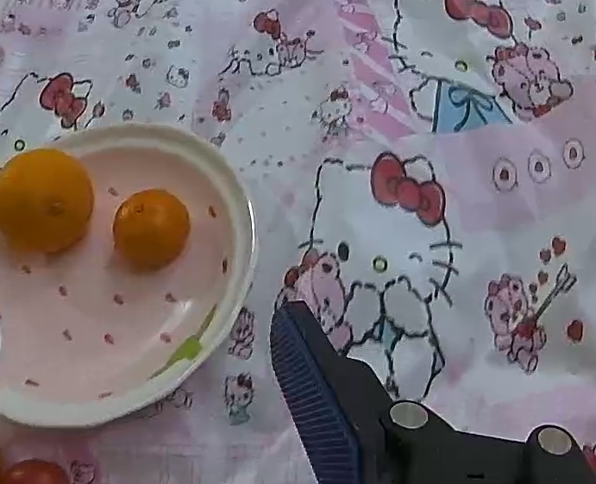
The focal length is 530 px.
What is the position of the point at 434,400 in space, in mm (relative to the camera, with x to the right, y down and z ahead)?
(67, 74, 238)

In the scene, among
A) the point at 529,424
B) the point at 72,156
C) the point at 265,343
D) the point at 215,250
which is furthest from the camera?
the point at 72,156

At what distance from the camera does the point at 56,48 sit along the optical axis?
1.292 ft

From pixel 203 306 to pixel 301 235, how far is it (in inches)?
2.46

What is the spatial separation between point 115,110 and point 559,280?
30.1 centimetres

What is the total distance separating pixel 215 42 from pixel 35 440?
0.965 ft

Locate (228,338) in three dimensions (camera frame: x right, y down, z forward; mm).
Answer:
(-33, 49, 265)

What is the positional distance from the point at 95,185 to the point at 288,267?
0.480 feet

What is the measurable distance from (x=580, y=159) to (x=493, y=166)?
53 mm

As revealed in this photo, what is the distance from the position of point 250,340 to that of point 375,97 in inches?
6.33

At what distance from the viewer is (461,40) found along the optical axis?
12.86 inches

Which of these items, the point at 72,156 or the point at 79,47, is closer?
the point at 72,156

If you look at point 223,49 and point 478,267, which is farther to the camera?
point 223,49

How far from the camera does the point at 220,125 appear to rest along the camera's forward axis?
33.1 cm

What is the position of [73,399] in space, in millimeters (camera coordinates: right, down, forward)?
(-107, 82, 243)

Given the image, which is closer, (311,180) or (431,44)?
(311,180)

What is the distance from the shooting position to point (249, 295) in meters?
0.277

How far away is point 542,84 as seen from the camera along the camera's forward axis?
0.293m

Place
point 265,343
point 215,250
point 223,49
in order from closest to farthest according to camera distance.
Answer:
point 265,343 < point 215,250 < point 223,49

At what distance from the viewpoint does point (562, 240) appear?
0.253 metres

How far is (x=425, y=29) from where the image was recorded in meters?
0.338

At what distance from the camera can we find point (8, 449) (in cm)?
24.3

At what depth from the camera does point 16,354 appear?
26.8cm
